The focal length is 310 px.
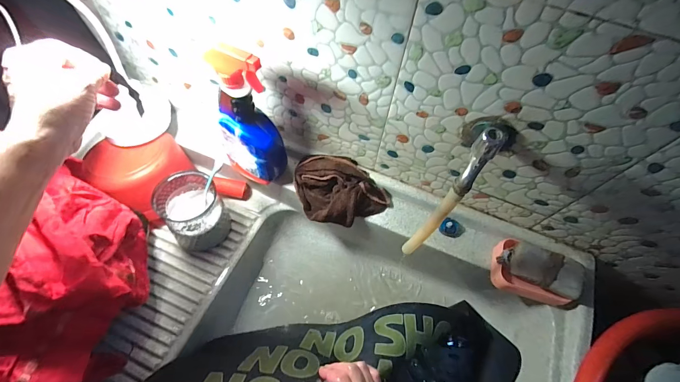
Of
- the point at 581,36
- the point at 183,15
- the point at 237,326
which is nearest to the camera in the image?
the point at 581,36

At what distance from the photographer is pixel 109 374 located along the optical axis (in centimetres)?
48.1

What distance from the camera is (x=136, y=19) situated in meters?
0.519

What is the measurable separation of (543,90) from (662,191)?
0.211 metres

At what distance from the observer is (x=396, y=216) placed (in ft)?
1.950

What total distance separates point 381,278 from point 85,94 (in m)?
0.594

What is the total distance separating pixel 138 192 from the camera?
1.811 ft

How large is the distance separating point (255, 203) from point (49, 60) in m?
0.409

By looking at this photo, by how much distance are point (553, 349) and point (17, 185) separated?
2.299ft

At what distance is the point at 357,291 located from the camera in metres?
0.690

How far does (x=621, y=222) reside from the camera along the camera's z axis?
1.505ft

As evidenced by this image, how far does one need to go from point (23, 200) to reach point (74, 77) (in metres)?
0.137

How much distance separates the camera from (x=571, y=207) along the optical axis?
1.548ft

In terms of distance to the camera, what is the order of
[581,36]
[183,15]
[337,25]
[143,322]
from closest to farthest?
[581,36] < [337,25] < [183,15] < [143,322]

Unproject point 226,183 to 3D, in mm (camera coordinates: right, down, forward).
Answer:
(-235, -15, 644)

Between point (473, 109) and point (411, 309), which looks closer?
point (473, 109)

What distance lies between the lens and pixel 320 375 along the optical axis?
0.431m

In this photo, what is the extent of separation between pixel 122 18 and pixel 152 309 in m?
0.501

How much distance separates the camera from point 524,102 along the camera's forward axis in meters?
0.358

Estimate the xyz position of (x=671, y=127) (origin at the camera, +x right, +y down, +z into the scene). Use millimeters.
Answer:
(341, -65, 320)

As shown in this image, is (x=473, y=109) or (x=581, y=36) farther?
(x=473, y=109)

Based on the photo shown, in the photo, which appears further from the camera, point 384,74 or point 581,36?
point 384,74

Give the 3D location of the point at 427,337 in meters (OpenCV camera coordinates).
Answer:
(0.146, 0.244, 0.520)
